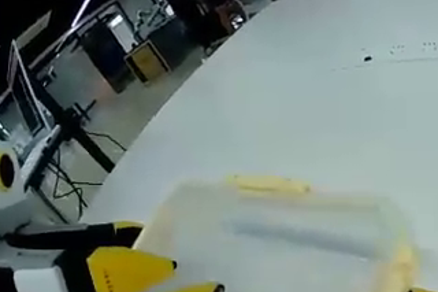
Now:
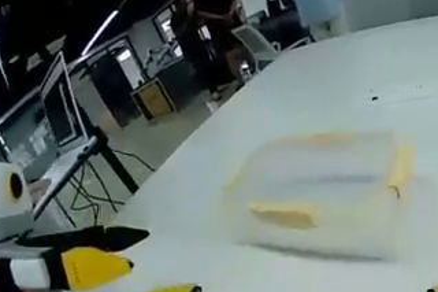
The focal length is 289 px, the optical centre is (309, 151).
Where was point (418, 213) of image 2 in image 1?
[418, 251]
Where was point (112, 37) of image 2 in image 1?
[101, 5]
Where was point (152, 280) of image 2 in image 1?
out of view
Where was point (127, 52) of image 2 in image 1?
[119, 17]
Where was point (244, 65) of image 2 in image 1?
[238, 18]
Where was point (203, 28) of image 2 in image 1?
out of view
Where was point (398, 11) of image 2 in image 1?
out of view
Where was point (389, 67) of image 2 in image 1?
[385, 18]
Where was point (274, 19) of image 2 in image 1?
out of view
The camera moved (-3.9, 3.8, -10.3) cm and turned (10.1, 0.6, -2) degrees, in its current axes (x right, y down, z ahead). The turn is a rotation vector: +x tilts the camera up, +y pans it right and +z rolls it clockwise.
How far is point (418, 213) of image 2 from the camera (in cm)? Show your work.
Match in image 1: (418, 251)
Lens distortion: too large to triangulate
Depth: about 26.3 cm
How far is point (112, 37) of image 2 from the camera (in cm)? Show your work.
Match in image 1: (101, 5)
Lens distortion: too large to triangulate
Depth: about 458.3 cm
